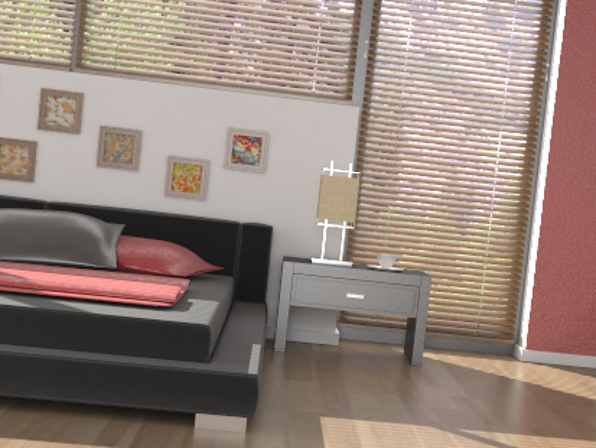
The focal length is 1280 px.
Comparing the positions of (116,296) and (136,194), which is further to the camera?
(136,194)

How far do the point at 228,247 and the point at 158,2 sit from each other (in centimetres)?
137

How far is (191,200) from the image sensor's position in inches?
253

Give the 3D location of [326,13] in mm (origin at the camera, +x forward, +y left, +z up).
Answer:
(6669, -154, 1080)

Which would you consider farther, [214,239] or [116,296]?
[214,239]

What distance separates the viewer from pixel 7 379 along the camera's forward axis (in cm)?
399

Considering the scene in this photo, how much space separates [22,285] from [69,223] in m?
1.25

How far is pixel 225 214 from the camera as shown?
643cm

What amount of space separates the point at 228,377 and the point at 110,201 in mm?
2587

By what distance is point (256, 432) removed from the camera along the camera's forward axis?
13.2 ft

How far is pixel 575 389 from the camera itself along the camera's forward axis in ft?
18.7

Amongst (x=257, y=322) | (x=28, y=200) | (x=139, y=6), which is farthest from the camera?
(x=139, y=6)

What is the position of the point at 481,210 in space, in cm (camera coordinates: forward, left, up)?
(678, -98, 7)

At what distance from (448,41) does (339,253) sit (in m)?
1.27

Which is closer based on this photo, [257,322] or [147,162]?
[257,322]

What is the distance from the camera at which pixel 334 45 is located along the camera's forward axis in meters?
6.70

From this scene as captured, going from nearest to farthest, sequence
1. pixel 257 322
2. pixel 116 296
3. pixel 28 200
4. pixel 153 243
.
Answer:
1. pixel 116 296
2. pixel 257 322
3. pixel 153 243
4. pixel 28 200

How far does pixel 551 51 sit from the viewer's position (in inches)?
265

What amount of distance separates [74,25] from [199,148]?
953mm

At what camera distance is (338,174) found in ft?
21.1

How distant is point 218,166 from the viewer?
6423 mm

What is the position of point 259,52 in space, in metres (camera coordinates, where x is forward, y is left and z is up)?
(6.68, 0.19, 0.88)

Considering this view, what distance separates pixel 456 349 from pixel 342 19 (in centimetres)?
183
